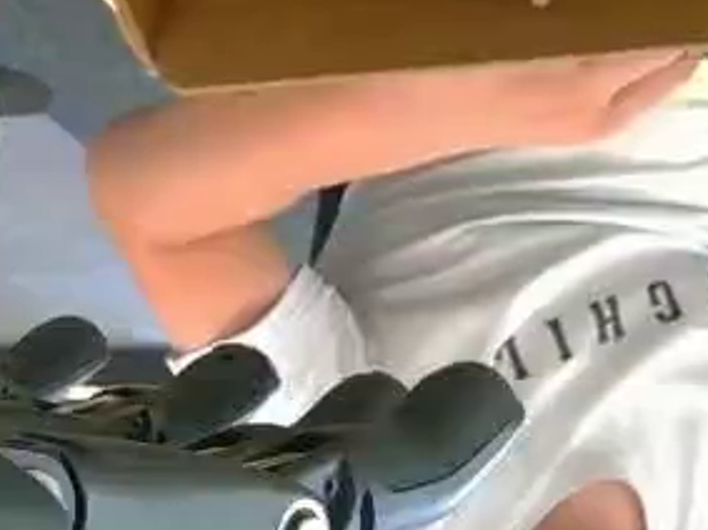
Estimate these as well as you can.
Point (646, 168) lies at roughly 83 cm from the camera.
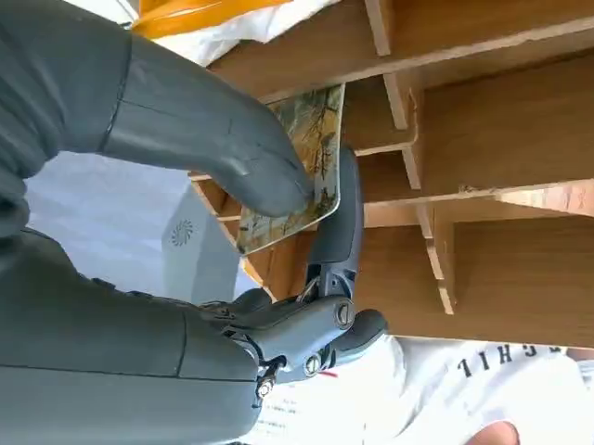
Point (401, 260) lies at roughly 25 cm from the camera.
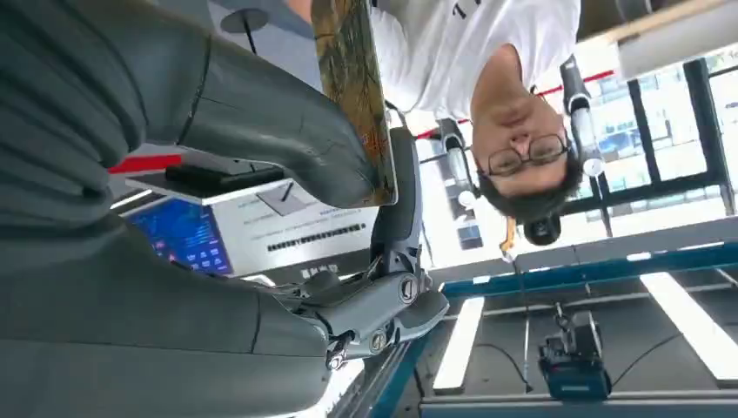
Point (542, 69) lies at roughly 79 cm from the camera.
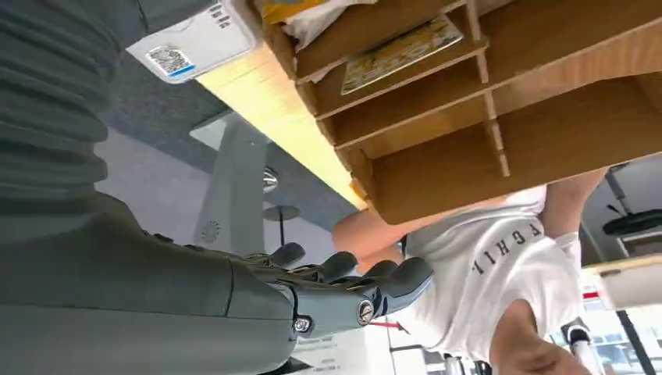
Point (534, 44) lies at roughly 19 cm from the camera.
